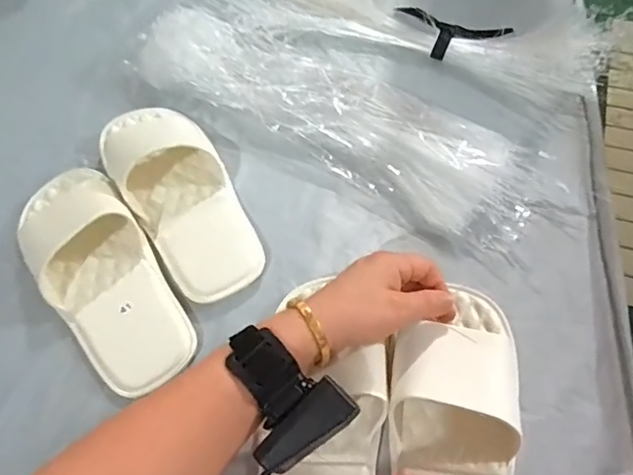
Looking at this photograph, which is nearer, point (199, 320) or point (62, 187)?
point (199, 320)

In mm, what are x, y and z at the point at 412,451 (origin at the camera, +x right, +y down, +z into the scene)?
(74, 165, 389)

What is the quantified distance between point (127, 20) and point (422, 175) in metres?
0.456

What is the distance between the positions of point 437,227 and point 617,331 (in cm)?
17.9

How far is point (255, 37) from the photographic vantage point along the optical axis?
0.623 meters

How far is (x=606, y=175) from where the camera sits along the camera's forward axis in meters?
0.507

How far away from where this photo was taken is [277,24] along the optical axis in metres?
0.640

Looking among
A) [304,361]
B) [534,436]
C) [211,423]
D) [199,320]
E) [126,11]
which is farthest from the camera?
[126,11]

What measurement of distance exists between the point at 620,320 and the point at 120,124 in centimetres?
52.5

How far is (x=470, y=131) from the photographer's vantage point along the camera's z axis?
514mm

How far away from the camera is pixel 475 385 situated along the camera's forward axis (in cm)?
38.2

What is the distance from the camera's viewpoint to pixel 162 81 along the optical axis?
24.37 inches

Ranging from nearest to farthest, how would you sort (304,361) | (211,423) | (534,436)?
(211,423)
(304,361)
(534,436)

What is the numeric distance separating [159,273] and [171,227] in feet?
0.155

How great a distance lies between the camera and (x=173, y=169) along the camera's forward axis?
554 millimetres

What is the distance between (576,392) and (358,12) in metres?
0.503

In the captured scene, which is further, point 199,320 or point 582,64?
point 582,64

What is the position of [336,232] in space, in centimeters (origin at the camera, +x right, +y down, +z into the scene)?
(2.1, -0.4, 51.0)

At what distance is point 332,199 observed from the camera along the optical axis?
0.527 metres

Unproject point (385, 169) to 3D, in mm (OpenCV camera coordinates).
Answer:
(71, -69, 525)

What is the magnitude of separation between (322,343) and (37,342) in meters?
0.277

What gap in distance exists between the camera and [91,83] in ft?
2.086
